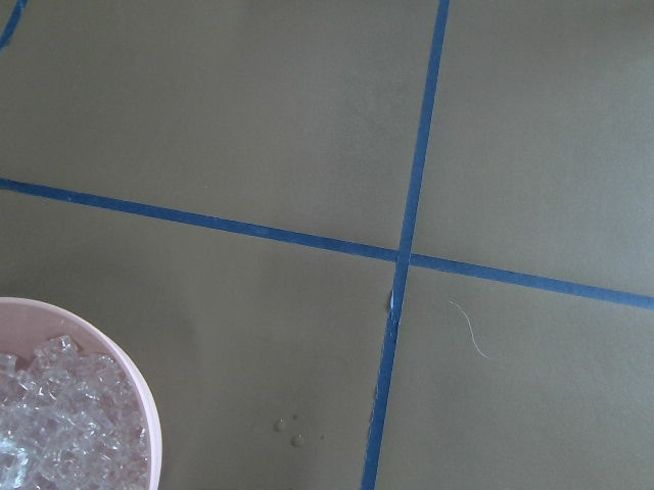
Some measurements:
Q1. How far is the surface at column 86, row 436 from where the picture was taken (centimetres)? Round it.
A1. 32 cm

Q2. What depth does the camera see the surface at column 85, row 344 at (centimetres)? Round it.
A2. 33 cm

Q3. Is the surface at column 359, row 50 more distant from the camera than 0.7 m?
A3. no

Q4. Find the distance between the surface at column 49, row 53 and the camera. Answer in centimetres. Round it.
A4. 44 cm

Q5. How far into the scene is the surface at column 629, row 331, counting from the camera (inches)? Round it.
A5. 15 in

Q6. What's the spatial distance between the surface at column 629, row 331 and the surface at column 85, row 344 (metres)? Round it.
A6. 0.41 m

